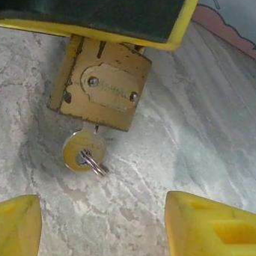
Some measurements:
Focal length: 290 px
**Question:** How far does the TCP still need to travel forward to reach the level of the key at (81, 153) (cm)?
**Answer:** 1.4 cm.

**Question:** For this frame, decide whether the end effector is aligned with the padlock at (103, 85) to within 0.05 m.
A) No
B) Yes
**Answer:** B

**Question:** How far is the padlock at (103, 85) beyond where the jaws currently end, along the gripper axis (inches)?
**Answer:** 0.6 in.

